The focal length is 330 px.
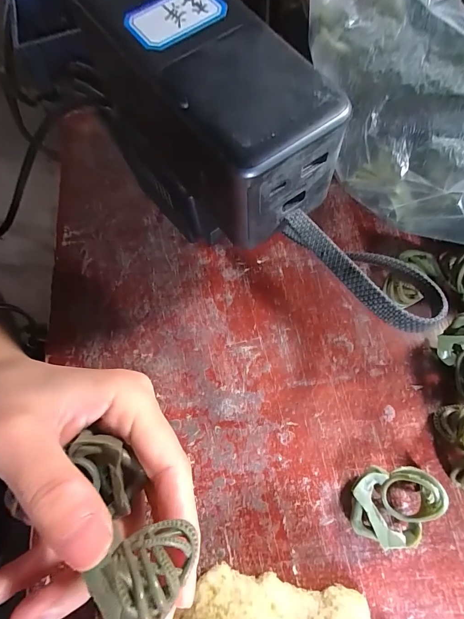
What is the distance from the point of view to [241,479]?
16.3 cm

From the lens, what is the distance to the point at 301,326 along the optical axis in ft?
0.633

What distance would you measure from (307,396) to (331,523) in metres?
0.064

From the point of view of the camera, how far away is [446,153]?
0.148 metres

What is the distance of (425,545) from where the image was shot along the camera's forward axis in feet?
0.475

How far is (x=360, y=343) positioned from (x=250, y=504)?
0.106 meters

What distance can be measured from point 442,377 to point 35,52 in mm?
990

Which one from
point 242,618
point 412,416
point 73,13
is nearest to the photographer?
point 242,618

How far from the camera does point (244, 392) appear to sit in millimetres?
181

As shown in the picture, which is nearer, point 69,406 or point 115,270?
point 69,406

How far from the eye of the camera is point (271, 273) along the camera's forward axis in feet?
0.683

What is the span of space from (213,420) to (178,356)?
0.137ft

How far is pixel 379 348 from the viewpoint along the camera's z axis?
0.604 ft

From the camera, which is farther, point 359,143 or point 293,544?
point 359,143

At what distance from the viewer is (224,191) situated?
0.129m

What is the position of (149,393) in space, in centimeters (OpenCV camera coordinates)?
(-3.5, 3.7, 14.1)

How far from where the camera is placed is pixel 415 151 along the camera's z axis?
158 millimetres

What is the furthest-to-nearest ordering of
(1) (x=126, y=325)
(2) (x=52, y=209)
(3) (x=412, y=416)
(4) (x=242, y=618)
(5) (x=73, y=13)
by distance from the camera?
(2) (x=52, y=209) → (5) (x=73, y=13) → (1) (x=126, y=325) → (3) (x=412, y=416) → (4) (x=242, y=618)

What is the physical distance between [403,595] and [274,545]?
6.3 cm

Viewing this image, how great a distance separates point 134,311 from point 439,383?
18.0 cm

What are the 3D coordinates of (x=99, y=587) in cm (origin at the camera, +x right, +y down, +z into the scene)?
(-4.4, 9.3, 10.4)

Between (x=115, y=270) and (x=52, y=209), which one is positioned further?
(x=52, y=209)

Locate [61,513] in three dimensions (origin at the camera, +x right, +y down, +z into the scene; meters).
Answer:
(-0.052, 0.063, 0.098)
